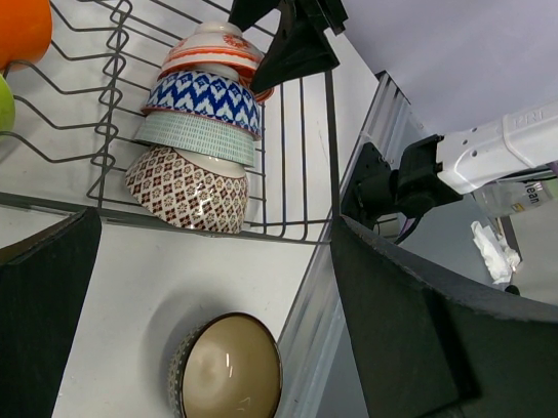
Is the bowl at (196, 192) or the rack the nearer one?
bowl

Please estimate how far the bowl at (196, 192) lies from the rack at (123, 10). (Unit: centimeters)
24.3

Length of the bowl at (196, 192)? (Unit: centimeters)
10.5

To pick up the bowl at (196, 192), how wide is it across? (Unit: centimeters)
5.9

